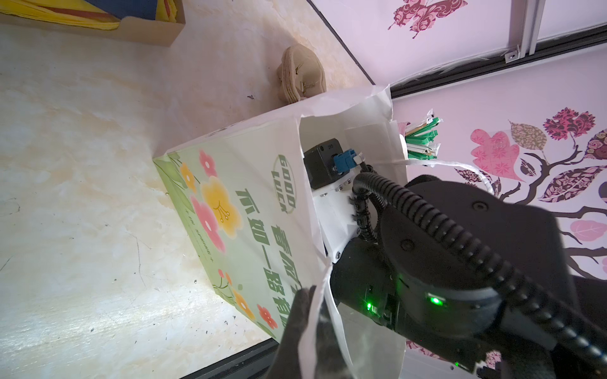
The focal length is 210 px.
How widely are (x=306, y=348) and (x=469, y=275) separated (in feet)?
0.23

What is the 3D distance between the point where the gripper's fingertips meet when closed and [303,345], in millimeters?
31

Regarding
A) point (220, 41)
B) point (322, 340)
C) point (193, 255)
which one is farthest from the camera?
point (220, 41)

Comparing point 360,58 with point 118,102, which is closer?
point 118,102

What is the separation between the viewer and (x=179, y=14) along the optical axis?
0.25 metres

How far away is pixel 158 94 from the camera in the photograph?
27.7cm

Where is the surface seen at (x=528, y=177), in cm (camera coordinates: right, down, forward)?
(61.9, -0.7, 59.2)

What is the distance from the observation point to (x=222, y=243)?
219 mm

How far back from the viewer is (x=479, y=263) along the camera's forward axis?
8.0 cm

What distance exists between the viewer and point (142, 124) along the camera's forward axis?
26.3 centimetres

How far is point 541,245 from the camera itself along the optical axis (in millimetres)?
82

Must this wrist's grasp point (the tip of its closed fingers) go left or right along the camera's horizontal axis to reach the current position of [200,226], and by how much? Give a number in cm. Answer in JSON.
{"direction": "left", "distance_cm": 12.3}

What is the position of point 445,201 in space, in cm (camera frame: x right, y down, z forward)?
(7.0, 1.0, 10.8)

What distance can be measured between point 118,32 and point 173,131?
0.356 ft

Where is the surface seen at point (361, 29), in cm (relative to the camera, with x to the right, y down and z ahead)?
(16.5, -42.5, 63.9)

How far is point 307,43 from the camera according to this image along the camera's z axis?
50.9cm

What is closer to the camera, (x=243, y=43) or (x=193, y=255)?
(x=193, y=255)

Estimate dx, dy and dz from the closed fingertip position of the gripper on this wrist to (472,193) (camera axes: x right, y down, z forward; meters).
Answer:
(0.084, -0.045, 0.013)

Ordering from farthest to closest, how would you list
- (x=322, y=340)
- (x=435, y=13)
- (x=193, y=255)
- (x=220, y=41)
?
(x=435, y=13) > (x=220, y=41) > (x=193, y=255) > (x=322, y=340)

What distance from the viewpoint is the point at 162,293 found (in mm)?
277

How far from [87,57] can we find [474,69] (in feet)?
3.13

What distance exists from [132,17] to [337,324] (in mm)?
315

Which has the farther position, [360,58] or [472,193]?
[360,58]

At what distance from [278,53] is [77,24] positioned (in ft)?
1.00

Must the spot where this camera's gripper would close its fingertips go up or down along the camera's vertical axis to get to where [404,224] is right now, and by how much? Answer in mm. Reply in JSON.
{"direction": "up", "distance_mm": 30}

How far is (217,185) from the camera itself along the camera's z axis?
0.18 meters

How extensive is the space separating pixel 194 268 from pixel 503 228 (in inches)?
13.48
